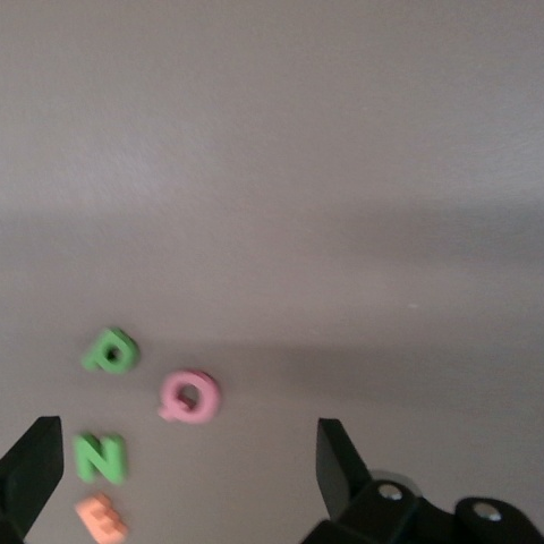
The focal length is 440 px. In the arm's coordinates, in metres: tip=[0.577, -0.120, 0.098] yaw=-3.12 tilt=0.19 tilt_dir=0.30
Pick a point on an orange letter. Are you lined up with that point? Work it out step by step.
Orange letter: pixel (101, 519)
Where the gripper would land: (231, 355)
Gap right in the picture ≈ -0.090 m
Gap up in the picture ≈ -0.119 m
Picture right, in the arm's axes = (cos(yaw), sin(yaw)) = (cos(-3.12), sin(-3.12)) = (-1.000, -0.022)
Picture up, in the arm's axes = (-sin(yaw), cos(yaw)) = (0.022, -1.000)
Move = gap right × picture right + gap up × picture up = -0.090 × (-1.000, -0.022) + (-0.119) × (0.022, -1.000) = (0.087, 0.121) m
Goal = tip + move = (0.577, -0.120) + (0.087, 0.121) = (0.664, 0.001) m
Length of the move = √(0.087² + 0.121²) = 0.149 m
Lined up (within 0.02 m)? 0.149 ≥ 0.02, so no
